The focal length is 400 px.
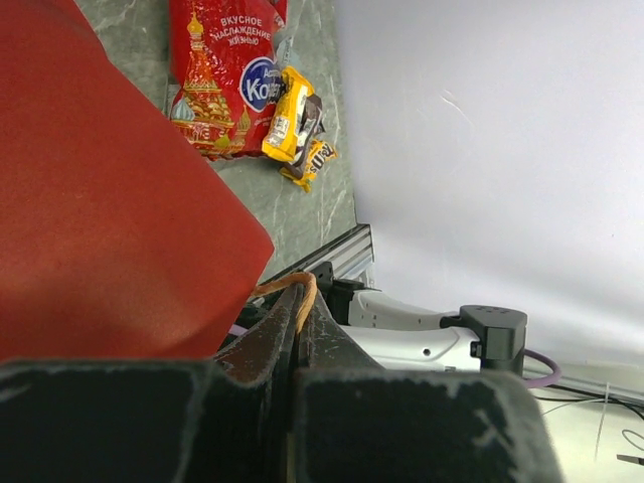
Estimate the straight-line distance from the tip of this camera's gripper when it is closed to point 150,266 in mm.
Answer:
67

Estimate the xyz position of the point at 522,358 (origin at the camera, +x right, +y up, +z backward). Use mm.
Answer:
(186, -106, -360)

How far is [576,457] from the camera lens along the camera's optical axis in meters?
0.792

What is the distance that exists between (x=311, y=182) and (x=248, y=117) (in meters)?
0.266

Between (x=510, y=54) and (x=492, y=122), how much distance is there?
0.112 metres

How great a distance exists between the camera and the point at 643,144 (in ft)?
2.025

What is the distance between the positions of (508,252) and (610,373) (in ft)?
1.006

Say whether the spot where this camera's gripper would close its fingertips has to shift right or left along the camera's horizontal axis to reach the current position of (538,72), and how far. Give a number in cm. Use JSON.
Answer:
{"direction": "right", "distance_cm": 36.3}

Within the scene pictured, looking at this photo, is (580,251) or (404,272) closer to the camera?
(580,251)

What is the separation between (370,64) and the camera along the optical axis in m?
0.791

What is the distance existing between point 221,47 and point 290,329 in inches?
15.86

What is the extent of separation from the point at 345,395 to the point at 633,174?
802 millimetres

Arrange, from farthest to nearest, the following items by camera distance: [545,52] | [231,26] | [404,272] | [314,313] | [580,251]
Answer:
[404,272], [580,251], [545,52], [231,26], [314,313]

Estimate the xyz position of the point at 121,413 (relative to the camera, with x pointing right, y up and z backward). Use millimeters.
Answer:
(-16, -14, -32)

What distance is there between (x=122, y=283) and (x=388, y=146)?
754 mm

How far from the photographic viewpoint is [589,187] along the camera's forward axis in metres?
0.677

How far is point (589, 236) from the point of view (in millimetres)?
707

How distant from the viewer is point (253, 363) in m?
0.077

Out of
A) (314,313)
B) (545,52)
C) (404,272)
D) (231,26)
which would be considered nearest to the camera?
(314,313)

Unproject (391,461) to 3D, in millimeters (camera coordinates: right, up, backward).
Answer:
(5, -16, -30)

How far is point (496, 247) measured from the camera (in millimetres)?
795

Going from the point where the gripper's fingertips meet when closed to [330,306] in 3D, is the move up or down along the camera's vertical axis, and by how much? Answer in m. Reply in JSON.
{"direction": "down", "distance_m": 0.080}

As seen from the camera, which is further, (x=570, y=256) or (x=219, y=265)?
(x=570, y=256)

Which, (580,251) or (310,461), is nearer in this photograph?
(310,461)

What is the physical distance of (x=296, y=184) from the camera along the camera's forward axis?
675 mm

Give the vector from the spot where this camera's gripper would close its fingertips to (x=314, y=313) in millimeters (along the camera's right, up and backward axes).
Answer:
(-3, -1, 39)

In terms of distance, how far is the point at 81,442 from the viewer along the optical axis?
0.031m
